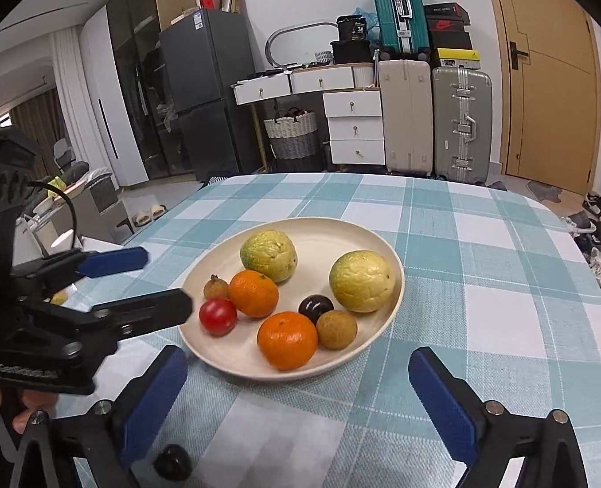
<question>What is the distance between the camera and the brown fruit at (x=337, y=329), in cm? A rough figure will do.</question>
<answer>18 cm.</answer>
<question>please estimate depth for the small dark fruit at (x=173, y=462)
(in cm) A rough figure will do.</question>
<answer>12 cm.</answer>
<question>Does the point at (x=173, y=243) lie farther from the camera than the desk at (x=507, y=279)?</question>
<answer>Yes.</answer>
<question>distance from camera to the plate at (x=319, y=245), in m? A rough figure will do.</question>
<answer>0.31 m.</answer>
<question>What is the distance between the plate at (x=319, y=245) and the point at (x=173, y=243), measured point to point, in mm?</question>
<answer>242 mm.</answer>
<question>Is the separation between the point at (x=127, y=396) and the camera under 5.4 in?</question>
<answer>Yes.</answer>
